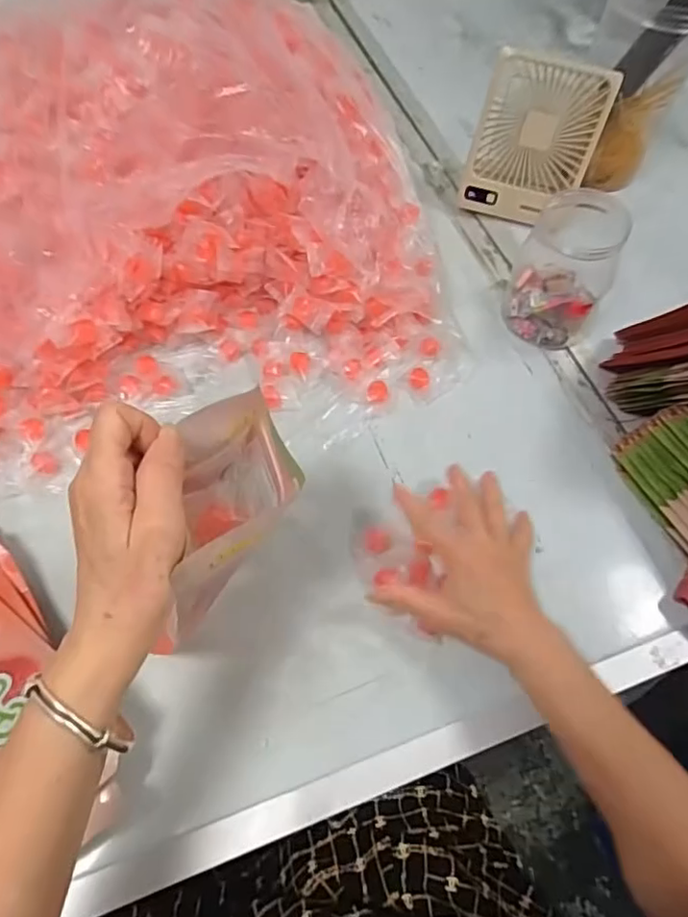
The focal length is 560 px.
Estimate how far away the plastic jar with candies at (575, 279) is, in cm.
57.9
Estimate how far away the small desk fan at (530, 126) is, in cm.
66.0
